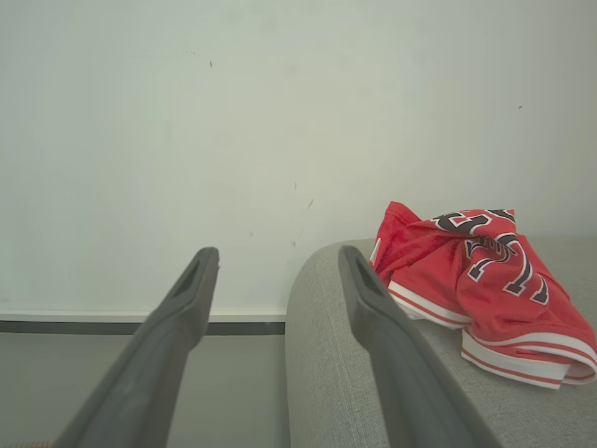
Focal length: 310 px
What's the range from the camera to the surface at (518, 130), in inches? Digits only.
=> 22.7
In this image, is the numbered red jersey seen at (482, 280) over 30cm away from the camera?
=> nope
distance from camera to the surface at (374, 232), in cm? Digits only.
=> 63.3
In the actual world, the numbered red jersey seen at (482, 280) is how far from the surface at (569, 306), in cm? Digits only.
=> 7.6
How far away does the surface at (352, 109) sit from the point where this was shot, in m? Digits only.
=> 0.544
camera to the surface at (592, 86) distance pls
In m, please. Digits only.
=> 0.554
